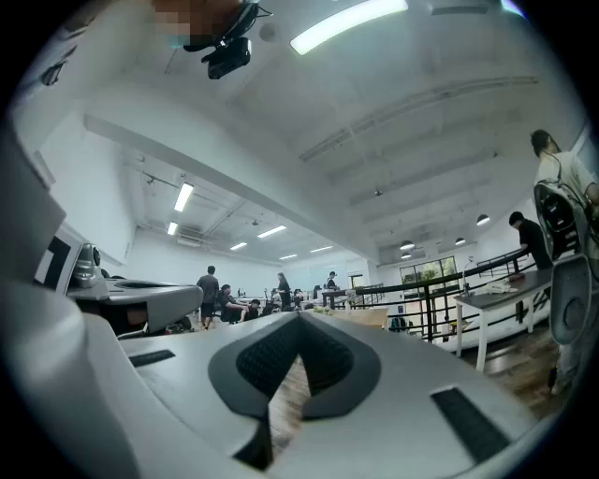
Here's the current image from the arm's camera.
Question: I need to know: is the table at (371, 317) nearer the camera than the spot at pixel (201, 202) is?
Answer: yes

